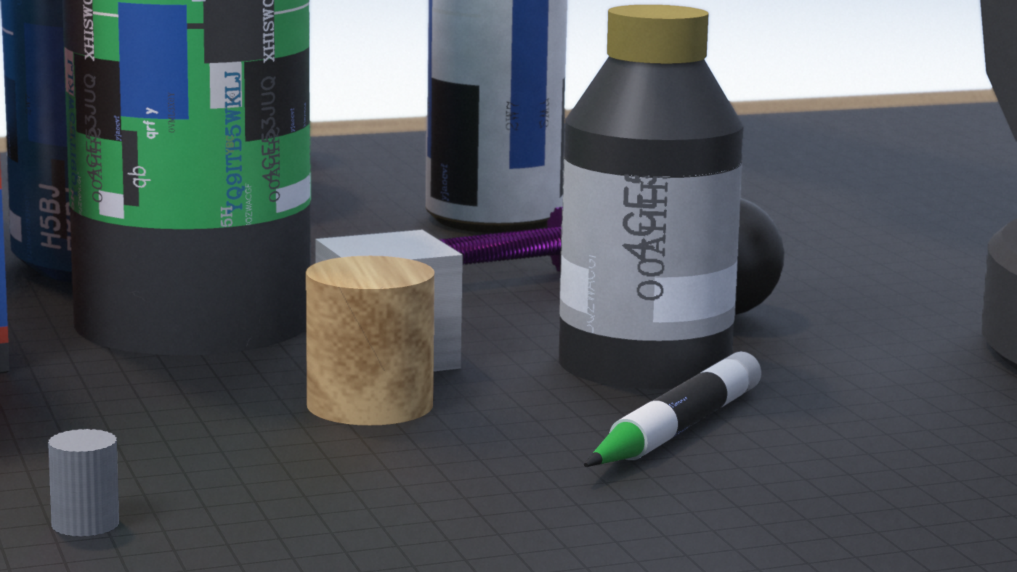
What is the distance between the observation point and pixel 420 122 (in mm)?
5526

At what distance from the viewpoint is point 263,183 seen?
66.8 cm

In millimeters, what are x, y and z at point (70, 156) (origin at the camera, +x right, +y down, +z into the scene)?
(-136, -40, 679)

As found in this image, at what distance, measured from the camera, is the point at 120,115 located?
655 millimetres

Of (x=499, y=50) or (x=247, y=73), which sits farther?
(x=499, y=50)

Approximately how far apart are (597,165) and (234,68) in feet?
0.370

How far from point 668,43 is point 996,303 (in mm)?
137

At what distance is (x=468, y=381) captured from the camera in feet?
2.142

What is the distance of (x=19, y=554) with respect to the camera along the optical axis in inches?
20.42

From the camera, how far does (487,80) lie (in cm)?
80.9

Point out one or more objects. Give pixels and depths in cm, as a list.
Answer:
- bottle (650, 207): 63.5 cm
- cylinder (370, 340): 60.6 cm

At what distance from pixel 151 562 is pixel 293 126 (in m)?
0.197

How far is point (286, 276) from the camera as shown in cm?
68.4

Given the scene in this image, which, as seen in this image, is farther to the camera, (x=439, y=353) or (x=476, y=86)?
(x=476, y=86)

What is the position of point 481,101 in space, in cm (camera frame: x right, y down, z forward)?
(-1.0, -6.9, 81.2)

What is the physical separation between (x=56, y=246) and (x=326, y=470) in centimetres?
20.4

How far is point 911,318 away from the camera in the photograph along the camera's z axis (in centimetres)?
72.8

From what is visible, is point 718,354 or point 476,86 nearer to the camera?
point 718,354
